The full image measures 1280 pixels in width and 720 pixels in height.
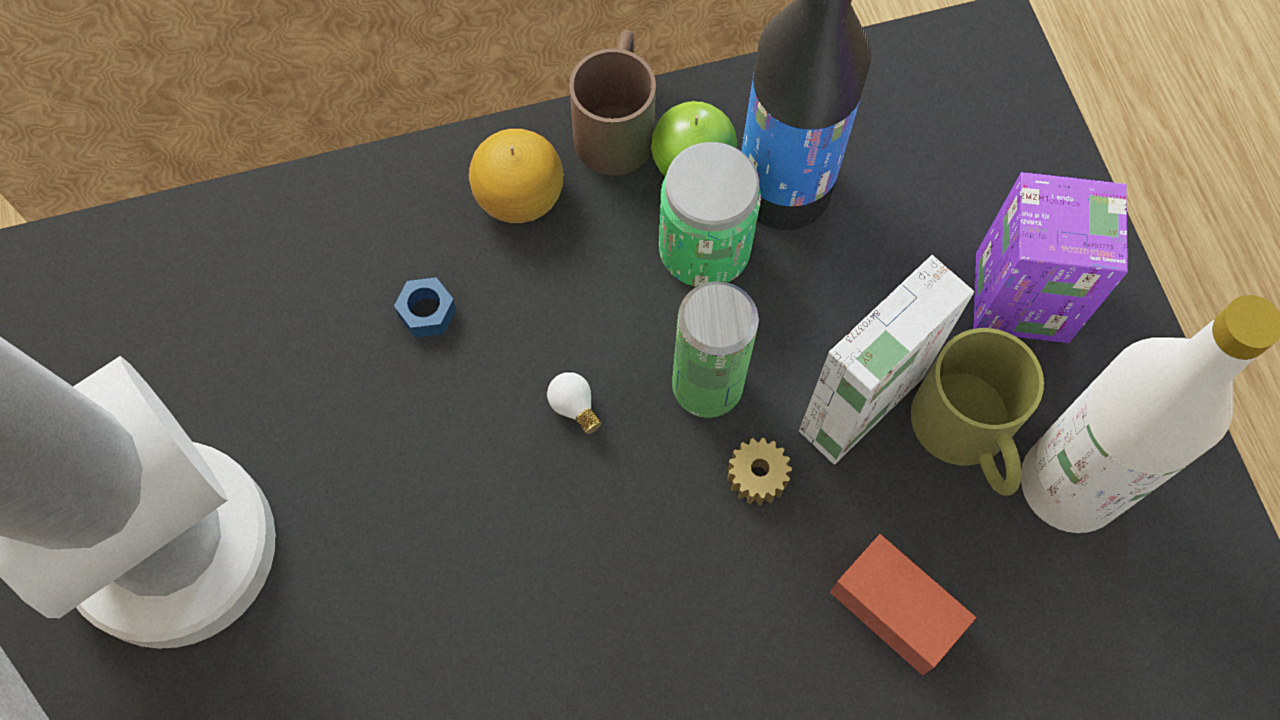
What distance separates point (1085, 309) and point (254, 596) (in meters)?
0.625

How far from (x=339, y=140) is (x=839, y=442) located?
0.933 metres

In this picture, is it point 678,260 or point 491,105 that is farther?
point 491,105

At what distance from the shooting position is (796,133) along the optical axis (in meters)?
0.905

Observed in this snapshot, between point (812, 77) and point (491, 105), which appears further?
point (491, 105)

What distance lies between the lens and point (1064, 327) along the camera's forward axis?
0.979 m

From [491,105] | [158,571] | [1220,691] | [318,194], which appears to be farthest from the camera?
[491,105]

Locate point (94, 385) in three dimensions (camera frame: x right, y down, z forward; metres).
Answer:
(-0.318, 0.015, 0.767)

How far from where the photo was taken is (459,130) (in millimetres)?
1069

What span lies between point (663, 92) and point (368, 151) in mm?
245

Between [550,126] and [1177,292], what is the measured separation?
3.911ft

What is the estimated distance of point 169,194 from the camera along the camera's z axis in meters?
1.046

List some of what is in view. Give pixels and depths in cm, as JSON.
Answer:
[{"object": "can", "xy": [713, 348], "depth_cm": 85.8}, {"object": "bulb", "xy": [573, 400], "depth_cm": 95.5}]

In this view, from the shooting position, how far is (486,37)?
5.000 ft

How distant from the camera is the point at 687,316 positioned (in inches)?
34.05

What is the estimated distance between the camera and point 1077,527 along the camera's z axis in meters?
0.938

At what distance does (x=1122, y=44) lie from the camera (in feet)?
6.748

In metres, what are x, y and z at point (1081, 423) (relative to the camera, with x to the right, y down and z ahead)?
(0.280, 0.040, 0.836)
